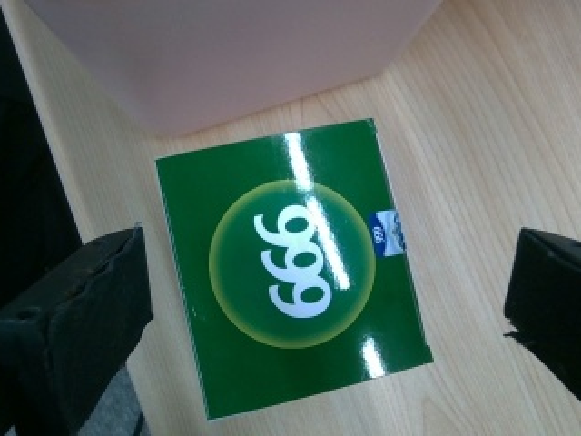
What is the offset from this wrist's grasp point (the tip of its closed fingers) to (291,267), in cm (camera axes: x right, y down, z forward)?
(-0.9, 1.0, 1.7)

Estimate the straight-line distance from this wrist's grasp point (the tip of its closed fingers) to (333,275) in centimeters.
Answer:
2.2

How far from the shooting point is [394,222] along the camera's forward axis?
0.443 ft

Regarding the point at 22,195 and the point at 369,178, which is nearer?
the point at 369,178

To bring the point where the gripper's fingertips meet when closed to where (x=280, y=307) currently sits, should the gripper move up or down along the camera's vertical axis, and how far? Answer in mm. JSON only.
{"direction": "down", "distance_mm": 23}

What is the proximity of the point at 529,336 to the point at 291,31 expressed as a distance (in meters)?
0.124

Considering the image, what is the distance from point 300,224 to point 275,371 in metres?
0.048

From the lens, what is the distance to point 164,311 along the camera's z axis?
201 millimetres

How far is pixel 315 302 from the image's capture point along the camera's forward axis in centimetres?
12.9

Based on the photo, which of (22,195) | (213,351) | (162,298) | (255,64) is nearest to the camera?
(213,351)

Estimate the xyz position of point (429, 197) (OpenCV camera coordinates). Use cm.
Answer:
(7.8, -1.2, 22.2)

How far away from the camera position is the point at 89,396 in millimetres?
68

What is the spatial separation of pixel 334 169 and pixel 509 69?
170mm

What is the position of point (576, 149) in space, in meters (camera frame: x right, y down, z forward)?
(0.171, -0.041, 0.234)

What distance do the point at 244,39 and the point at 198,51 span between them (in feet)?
0.055

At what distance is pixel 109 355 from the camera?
0.244 feet

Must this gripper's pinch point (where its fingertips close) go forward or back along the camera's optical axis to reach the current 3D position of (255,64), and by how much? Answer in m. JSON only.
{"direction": "forward", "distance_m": 0.050}

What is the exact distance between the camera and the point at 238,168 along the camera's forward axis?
0.132 meters

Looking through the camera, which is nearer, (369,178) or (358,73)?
(369,178)

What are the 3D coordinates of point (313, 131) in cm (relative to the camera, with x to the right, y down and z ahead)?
(0.8, -3.0, 13.5)

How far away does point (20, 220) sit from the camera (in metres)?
0.257

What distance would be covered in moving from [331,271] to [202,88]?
97mm

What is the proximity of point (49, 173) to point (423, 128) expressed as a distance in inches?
9.36

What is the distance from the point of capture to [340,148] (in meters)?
0.136

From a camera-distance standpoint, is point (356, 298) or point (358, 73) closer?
point (356, 298)

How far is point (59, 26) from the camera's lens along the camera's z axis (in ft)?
0.347

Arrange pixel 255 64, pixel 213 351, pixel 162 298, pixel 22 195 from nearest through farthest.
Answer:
1. pixel 213 351
2. pixel 255 64
3. pixel 162 298
4. pixel 22 195
